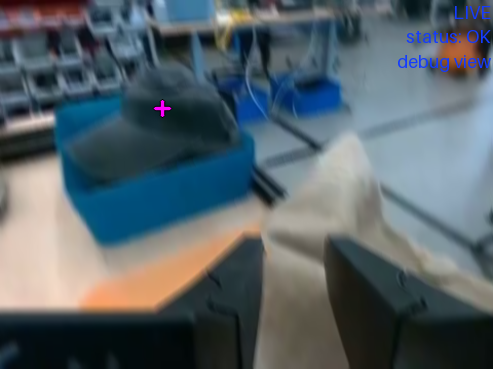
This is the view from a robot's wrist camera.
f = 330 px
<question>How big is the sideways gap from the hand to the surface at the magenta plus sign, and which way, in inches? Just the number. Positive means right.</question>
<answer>-5</answer>
